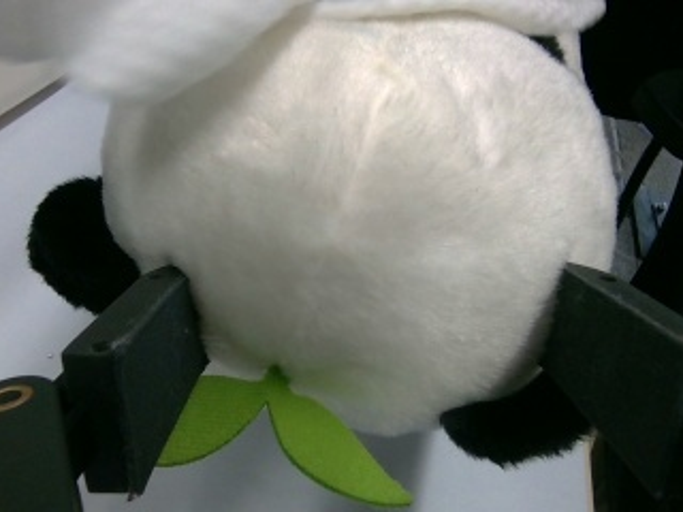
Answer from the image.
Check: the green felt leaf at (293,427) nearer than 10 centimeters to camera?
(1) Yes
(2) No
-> (1)
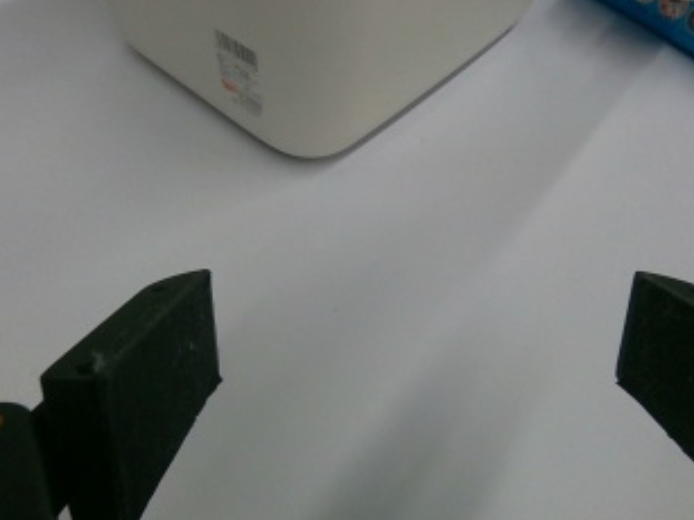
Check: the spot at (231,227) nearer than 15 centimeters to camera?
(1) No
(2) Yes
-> (1)
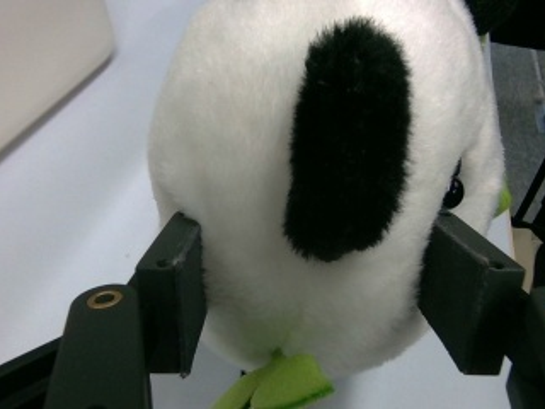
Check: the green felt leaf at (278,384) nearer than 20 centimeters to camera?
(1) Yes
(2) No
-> (1)
